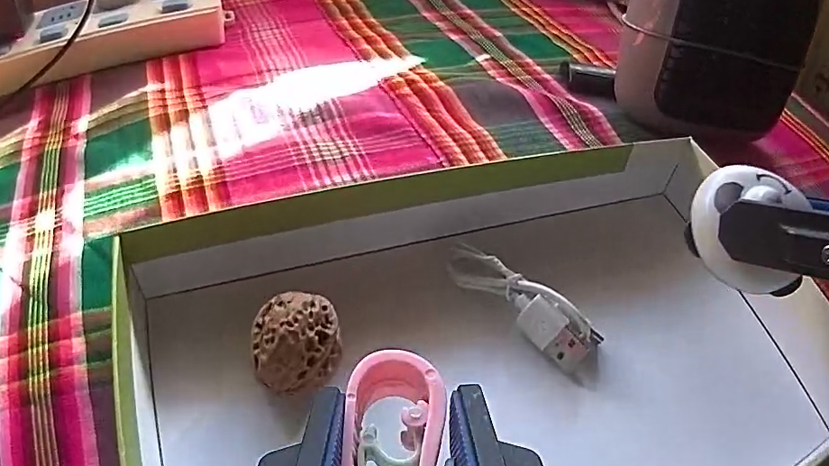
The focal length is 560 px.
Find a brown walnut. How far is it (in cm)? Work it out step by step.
Location: (297, 341)
Opposite edges: (296, 290), (296, 394)
Size in pixels = 394 - 290 = 104 px
True size ≈ 3.0 cm
Depth = focal length × true size / size in pixels = 560 × 3.0 / 104 = 16.2 cm
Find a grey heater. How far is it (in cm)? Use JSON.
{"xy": [720, 46], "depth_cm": 23.9}
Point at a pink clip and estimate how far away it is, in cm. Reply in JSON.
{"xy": [390, 416], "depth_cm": 11.5}
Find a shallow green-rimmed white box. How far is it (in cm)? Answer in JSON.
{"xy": [739, 424], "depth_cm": 17.1}
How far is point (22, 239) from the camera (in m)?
0.203
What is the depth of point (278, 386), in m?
0.156
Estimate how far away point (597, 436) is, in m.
0.167
